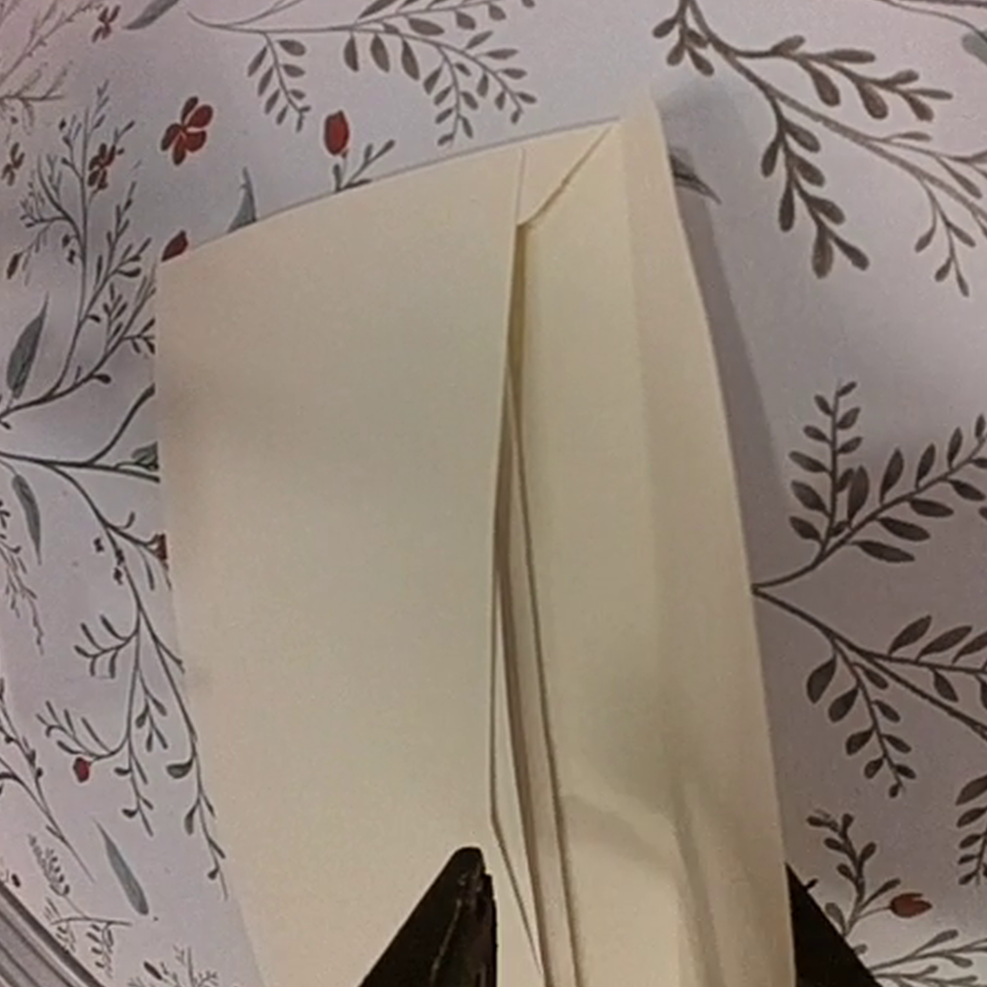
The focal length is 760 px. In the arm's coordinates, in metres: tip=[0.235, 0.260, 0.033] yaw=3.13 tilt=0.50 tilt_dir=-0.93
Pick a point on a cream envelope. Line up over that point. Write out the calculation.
Cream envelope: pixel (469, 628)
Going straight down, the gripper lands at: (657, 801)
Offset right in the picture ≈ -0.032 m
Offset up in the picture ≈ 0.028 m
Picture right, in the arm's axes = (cos(yaw), sin(yaw)) = (cos(3.13), sin(3.13)) = (-1.000, 0.012)
Picture up, in the arm's axes = (-sin(yaw), cos(yaw)) = (-0.012, -1.000)
Move = offset right · picture right + offset up · picture up = -0.032 · (-1.000, 0.012) + 0.028 · (-0.012, -1.000) = (0.032, -0.028) m
Target = tip + move = (0.235, 0.260) + (0.032, -0.028) = (0.267, 0.232) m
Length of the move = √(0.032² + (-0.028)²) = 0.043 m
Lined up before the move (within 0.02 m)? 0.043 ≥ 0.02, so no
